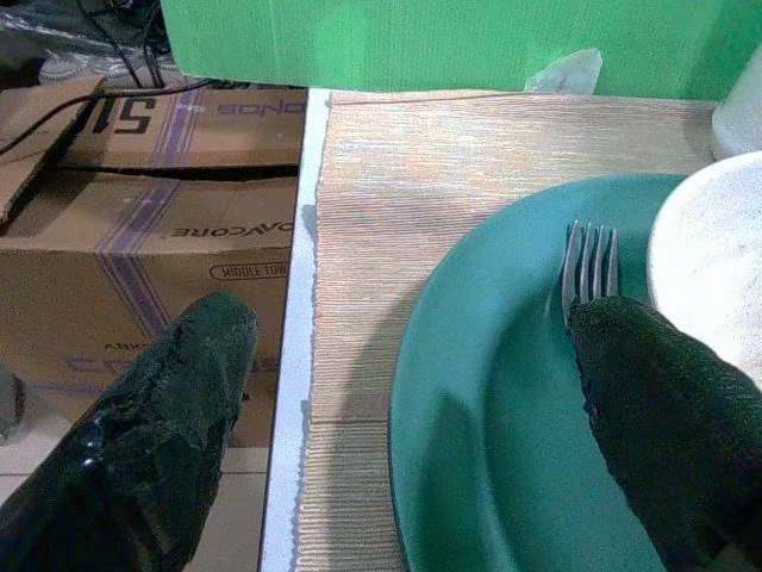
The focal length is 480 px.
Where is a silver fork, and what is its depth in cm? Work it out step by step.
Pixel: (599, 243)
Edge pixels: (562, 273), (617, 273)
Size in pixels = 617 − 562 = 55 px
Physical size ≈ 2.0 cm
Distance from the camera = focal length × physical size ÷ size in pixels = 480 × 2.0 ÷ 55 = 17.5 cm
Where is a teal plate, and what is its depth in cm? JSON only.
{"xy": [504, 487], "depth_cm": 13.4}
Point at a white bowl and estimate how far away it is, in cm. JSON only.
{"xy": [705, 247], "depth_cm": 14.3}
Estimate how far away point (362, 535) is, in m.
0.127
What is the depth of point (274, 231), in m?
0.488
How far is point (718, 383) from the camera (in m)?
0.066
